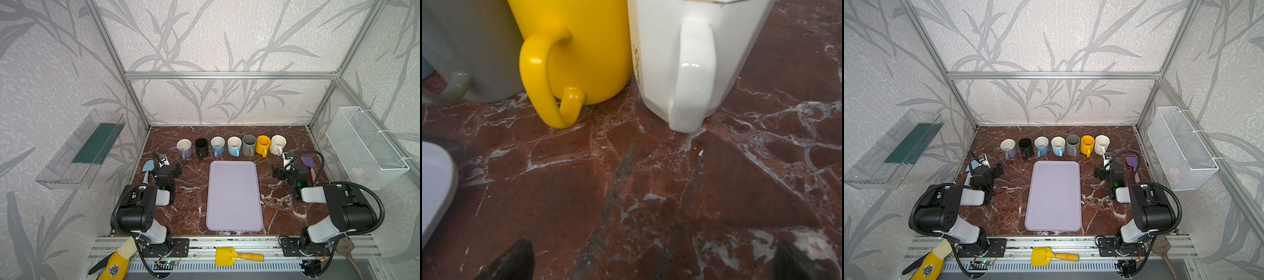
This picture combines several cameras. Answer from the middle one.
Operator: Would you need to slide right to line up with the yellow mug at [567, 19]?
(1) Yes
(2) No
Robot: 2
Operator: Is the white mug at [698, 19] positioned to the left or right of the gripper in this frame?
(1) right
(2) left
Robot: 1
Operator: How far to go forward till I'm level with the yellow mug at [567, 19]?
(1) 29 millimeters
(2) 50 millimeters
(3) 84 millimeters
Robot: 3
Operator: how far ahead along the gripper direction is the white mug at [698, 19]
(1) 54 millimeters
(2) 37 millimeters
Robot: 1
